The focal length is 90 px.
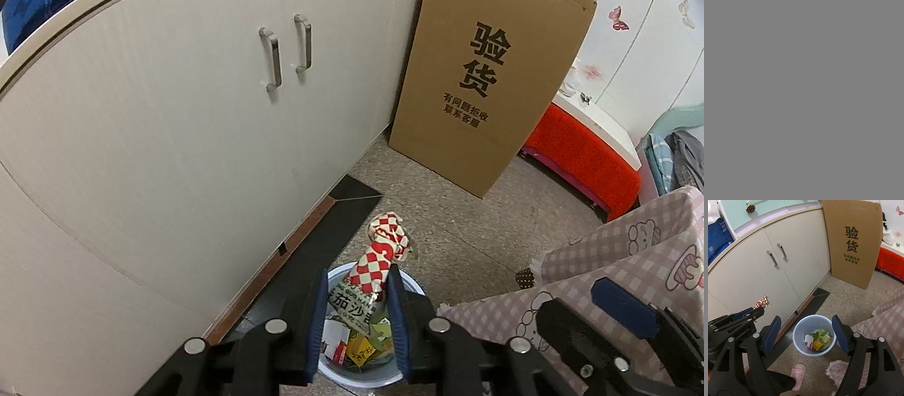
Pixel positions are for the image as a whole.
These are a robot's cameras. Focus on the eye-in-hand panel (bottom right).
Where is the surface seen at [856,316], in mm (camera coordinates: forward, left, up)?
(719, -439, -163)

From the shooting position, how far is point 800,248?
1.743 feet

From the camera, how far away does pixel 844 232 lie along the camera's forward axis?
1.735ft

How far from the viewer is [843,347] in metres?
0.072

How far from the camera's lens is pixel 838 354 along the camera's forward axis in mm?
586

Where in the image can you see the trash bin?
(797,336)

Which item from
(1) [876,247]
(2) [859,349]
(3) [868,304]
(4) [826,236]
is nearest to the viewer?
(2) [859,349]

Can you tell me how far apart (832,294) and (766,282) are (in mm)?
645

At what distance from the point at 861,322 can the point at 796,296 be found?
0.549m

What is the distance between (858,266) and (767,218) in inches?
30.91

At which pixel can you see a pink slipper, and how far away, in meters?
(797,372), 0.530 meters

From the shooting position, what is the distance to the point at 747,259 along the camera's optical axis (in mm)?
325

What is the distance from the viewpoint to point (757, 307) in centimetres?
16.4

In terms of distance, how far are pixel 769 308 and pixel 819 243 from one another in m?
0.612

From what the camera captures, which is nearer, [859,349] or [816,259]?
[859,349]

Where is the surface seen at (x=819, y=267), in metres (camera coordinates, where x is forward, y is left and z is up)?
(0.806, -0.121, 0.273)

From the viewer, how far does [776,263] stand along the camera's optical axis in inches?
17.35

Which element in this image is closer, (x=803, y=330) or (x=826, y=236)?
(x=803, y=330)

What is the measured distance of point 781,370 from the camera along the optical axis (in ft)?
1.947
